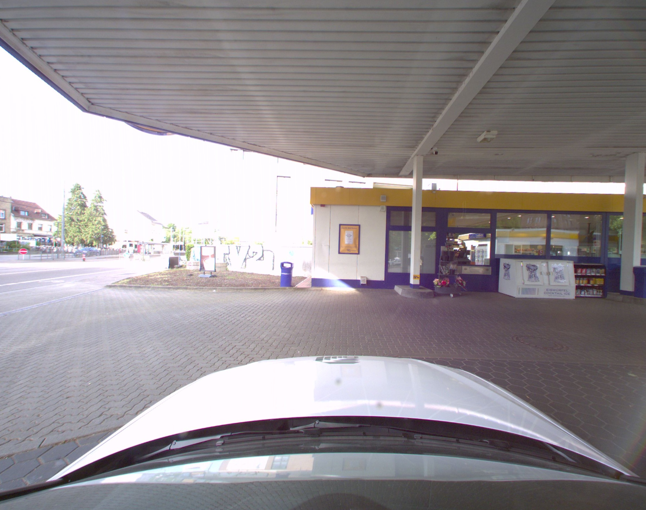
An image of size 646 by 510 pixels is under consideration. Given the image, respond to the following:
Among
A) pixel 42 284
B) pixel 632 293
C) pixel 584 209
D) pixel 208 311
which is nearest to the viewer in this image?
pixel 208 311

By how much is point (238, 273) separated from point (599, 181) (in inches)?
710

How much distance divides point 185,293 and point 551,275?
39.9 feet

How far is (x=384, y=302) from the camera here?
7.21m

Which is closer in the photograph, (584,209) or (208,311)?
(208,311)

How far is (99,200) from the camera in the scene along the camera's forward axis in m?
67.3

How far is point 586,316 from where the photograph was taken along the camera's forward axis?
599 cm

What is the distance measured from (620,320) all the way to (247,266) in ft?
54.9

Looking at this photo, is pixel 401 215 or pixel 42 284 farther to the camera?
pixel 42 284

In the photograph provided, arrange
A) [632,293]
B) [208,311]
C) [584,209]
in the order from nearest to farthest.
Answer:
[208,311]
[632,293]
[584,209]

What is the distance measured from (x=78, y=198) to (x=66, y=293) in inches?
3002

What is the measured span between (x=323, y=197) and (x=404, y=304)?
4.61 m

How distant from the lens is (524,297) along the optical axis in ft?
26.0

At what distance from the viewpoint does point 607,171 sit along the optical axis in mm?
9532

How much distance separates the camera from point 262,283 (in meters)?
10.8

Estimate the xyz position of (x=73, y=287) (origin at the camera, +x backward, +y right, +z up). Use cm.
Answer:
(-1213, -1103, -142)

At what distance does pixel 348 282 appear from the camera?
938 cm

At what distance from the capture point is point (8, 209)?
6451cm

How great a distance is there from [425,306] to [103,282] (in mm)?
15339

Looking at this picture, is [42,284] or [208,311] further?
[42,284]

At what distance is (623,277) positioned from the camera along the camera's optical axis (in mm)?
7968

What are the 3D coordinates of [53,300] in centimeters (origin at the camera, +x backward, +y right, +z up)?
(-886, -868, -145)

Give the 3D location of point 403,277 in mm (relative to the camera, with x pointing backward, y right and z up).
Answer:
(-9231, 2910, -780)
